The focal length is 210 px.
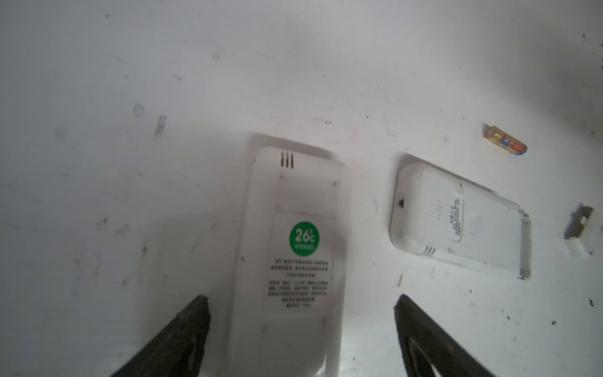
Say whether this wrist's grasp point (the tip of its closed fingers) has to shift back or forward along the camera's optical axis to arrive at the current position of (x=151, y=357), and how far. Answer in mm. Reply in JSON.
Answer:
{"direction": "back", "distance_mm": 31}

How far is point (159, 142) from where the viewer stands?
0.097 m

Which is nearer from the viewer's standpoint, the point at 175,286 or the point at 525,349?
the point at 175,286

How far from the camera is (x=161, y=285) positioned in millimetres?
93

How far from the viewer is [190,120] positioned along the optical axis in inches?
4.04

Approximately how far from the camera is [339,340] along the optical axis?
110 millimetres

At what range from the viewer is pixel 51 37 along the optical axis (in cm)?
8.8

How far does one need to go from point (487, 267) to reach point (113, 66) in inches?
9.35

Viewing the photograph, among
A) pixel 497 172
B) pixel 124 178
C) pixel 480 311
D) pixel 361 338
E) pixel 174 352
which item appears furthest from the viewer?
pixel 497 172

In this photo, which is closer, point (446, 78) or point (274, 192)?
point (274, 192)

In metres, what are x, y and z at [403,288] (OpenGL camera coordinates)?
(0.066, -0.063, -0.136)

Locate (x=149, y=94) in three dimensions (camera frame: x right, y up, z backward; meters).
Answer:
(-0.070, 0.039, -0.097)

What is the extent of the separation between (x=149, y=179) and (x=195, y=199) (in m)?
0.021

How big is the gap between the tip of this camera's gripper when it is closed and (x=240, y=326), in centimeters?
2.6

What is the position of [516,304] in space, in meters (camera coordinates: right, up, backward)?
(0.175, -0.091, -0.171)

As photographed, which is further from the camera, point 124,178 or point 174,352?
point 124,178

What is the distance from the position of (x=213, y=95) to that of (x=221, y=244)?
7.0cm

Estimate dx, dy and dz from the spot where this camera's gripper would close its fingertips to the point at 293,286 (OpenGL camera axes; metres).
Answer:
(-0.002, 0.007, -0.002)

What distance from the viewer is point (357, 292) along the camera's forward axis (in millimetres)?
125

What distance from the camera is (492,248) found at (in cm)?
14.4

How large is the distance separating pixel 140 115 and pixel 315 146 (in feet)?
0.282

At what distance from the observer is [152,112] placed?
0.097 meters

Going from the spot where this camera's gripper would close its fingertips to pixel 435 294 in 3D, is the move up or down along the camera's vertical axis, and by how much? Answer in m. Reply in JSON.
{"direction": "down", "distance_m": 0.020}

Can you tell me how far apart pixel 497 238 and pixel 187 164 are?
201 millimetres

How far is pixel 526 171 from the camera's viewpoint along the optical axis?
0.636ft

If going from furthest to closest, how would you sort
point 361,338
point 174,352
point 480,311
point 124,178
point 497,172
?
point 497,172
point 480,311
point 361,338
point 124,178
point 174,352

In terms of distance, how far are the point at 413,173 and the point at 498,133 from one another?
0.103 metres
